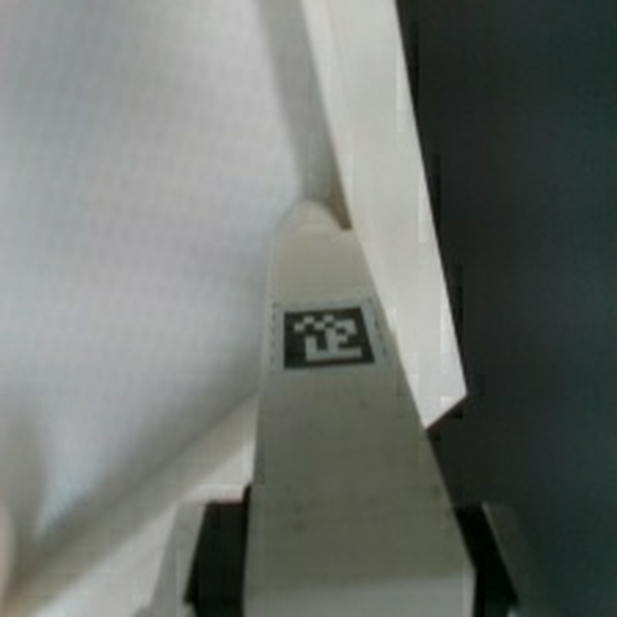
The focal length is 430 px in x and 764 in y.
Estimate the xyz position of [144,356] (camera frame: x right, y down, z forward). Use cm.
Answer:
(-7.2, 1.3, 18.8)

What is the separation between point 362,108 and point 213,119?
0.201 feet

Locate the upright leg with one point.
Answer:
(337, 414)

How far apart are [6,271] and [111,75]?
64 millimetres

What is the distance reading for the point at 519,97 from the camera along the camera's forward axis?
183 mm

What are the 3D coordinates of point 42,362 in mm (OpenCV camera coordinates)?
(-114, 14, 185)

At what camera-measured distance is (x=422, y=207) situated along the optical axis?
157 millimetres

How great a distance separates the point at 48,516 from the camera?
0.20m

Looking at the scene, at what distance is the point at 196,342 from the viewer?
0.19 m

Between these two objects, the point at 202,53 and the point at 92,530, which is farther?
the point at 92,530

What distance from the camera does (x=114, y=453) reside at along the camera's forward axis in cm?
19.3

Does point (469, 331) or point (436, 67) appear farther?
point (469, 331)

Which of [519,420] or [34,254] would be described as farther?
[519,420]

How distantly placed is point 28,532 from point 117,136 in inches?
4.38

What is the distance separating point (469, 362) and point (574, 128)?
0.07 m

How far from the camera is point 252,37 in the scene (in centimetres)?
16.8

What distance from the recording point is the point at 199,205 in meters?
0.18

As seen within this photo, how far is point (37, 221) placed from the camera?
17.5cm
